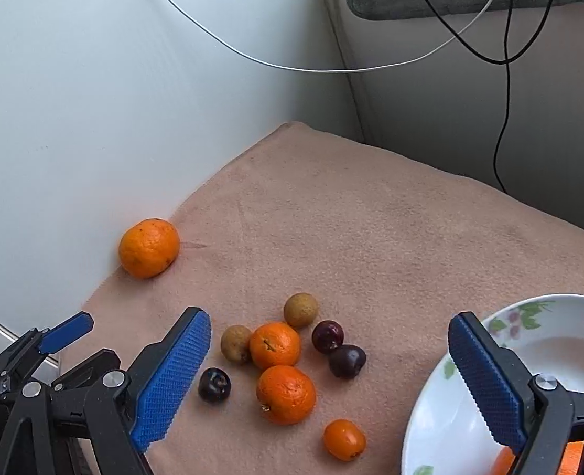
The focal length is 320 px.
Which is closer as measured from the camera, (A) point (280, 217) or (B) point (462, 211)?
(B) point (462, 211)

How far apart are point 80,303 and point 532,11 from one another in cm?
60.9

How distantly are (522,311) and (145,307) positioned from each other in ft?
1.109

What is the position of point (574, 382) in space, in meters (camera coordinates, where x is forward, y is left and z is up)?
(0.128, -0.174, -0.096)

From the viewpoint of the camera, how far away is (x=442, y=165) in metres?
0.452

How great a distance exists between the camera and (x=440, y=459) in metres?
0.133

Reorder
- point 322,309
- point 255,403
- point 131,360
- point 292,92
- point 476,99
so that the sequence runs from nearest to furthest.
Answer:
point 255,403
point 322,309
point 131,360
point 476,99
point 292,92

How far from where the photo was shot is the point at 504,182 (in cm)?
37.1

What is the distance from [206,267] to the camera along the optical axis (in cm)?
32.6

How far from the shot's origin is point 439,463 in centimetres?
13.2

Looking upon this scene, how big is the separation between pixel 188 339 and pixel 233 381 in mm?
156

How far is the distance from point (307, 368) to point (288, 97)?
1.195ft

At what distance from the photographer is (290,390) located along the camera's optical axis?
0.599ft

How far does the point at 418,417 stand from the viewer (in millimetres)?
146

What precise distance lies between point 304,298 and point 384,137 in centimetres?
38.8

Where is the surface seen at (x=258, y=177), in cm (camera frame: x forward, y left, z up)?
(38.7, 4.1, 7.3)

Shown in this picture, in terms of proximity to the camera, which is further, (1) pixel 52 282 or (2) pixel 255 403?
(1) pixel 52 282

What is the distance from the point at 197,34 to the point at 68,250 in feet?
0.946

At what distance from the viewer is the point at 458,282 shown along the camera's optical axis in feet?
0.706

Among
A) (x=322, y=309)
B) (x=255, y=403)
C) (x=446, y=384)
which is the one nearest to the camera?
(x=446, y=384)

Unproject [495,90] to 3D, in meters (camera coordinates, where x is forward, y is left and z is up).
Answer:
(0.291, -0.233, 0.172)

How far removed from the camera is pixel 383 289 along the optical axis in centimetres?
23.8

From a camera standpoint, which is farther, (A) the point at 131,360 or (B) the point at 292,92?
(B) the point at 292,92
